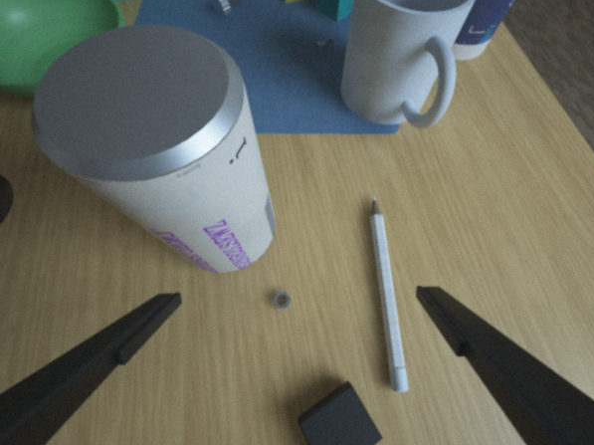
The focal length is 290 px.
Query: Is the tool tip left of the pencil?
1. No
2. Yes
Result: 2
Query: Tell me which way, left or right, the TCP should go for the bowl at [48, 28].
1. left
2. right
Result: 1
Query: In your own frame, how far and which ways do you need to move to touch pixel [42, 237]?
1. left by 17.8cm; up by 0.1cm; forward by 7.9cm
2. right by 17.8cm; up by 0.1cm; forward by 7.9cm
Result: 1
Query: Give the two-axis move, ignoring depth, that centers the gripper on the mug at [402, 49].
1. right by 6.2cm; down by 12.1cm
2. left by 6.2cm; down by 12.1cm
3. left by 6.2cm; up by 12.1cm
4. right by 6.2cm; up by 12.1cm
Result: 4
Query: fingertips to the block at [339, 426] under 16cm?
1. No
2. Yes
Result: 2
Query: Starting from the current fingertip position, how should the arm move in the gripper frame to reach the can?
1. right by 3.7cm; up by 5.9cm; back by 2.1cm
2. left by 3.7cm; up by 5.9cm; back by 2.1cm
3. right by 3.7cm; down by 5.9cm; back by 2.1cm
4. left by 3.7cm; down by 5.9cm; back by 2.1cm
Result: 2
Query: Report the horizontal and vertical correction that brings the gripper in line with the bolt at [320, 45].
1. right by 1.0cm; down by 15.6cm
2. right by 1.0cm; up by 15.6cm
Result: 2
